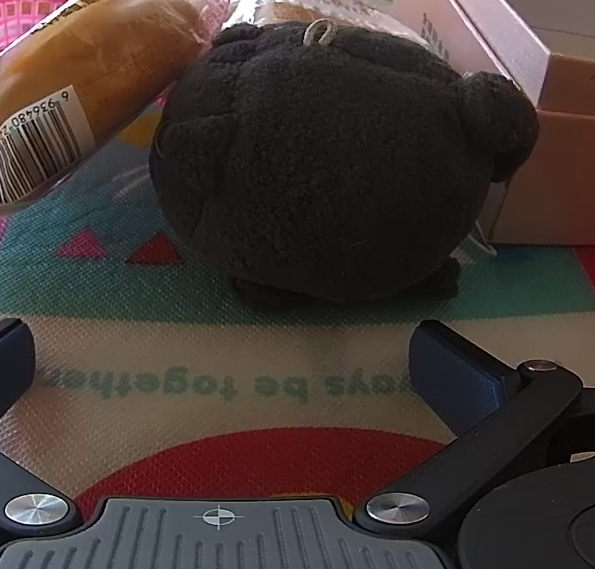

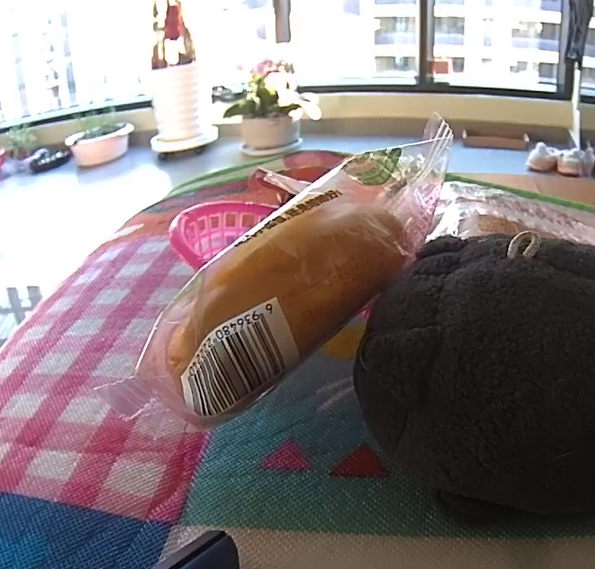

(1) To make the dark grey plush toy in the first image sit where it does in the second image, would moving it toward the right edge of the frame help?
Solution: Yes.
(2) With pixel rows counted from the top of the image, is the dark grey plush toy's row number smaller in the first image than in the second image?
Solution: Yes.
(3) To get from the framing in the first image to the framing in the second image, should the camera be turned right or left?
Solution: Left.
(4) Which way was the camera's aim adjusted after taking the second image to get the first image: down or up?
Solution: Down.
